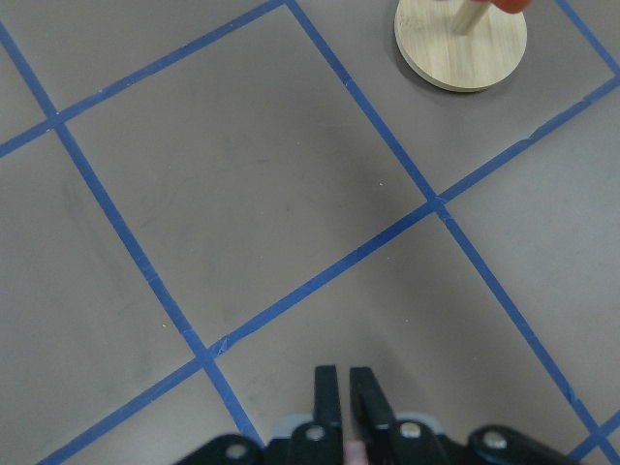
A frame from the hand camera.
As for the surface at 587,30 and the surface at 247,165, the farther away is the surface at 587,30.
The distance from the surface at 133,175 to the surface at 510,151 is 34 cm.
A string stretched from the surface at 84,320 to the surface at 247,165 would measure 18 cm.
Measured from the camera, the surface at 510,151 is 42 cm away.
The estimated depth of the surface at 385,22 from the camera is 43 cm.
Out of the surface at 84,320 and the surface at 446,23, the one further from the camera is the surface at 446,23.
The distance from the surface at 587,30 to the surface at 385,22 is 21 cm.
